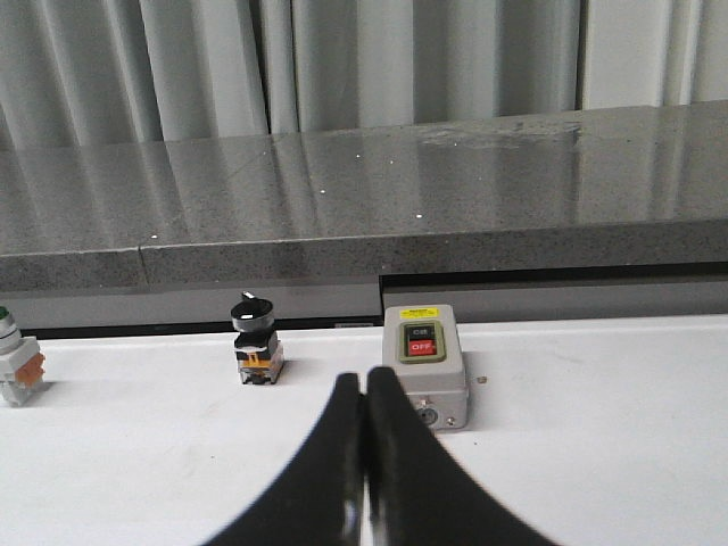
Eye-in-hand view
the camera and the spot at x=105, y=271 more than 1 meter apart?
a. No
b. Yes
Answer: a
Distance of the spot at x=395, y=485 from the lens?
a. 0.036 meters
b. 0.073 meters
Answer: b
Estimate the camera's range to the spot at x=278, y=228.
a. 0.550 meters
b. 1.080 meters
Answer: a
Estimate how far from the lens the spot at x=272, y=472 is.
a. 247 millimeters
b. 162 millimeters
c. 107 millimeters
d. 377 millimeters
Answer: d
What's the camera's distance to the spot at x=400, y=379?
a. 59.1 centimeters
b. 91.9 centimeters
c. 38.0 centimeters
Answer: c
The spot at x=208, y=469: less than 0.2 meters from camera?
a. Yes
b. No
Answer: b
